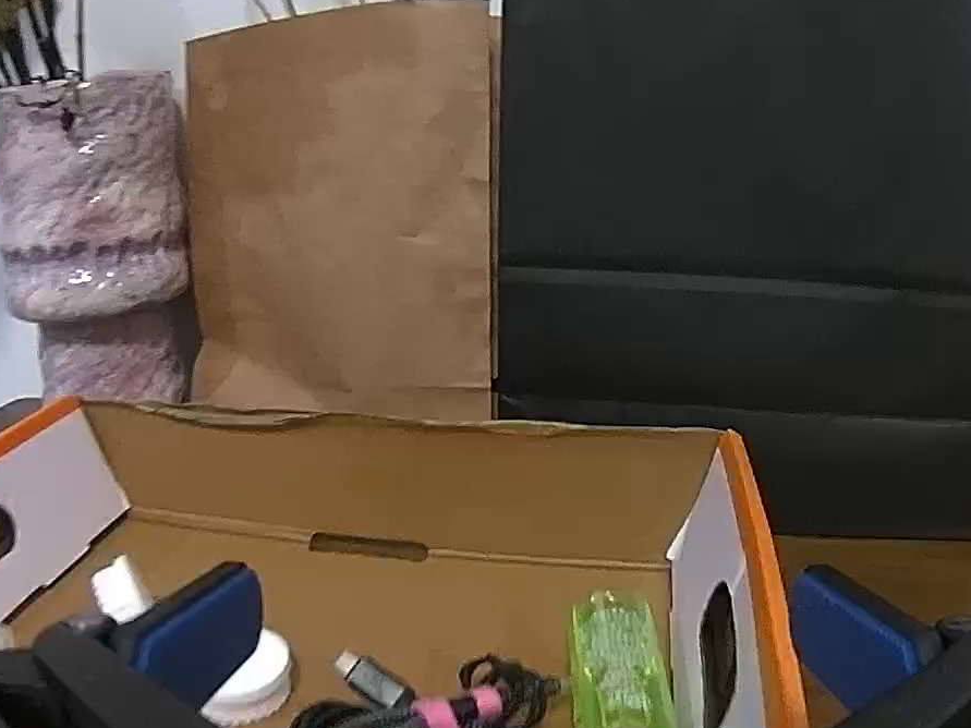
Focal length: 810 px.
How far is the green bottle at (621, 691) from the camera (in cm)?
26.0
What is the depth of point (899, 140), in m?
0.327
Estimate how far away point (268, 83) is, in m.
0.438
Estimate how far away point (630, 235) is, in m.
0.368
